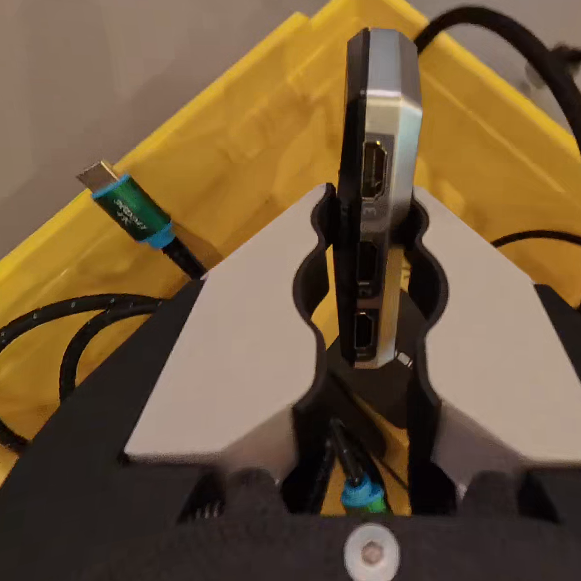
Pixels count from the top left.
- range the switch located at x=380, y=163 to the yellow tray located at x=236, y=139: 13 centimetres
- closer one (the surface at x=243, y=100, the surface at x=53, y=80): The surface at x=243, y=100
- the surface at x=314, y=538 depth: 5 centimetres
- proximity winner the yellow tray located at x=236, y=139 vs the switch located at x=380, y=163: The switch
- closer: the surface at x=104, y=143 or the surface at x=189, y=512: The surface at x=189, y=512
